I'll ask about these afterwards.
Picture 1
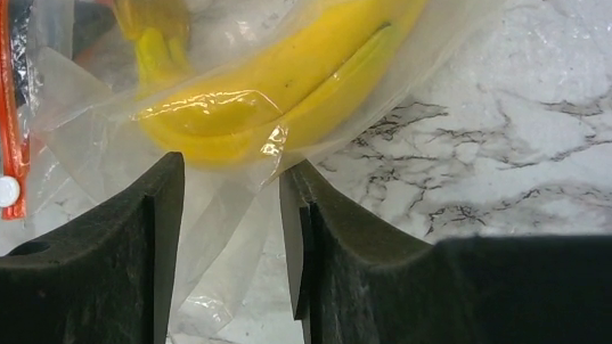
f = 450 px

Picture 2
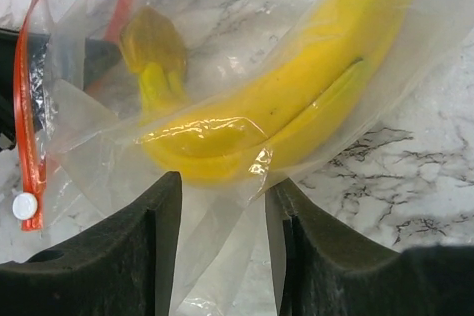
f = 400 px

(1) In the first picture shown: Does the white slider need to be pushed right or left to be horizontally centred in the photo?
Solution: right
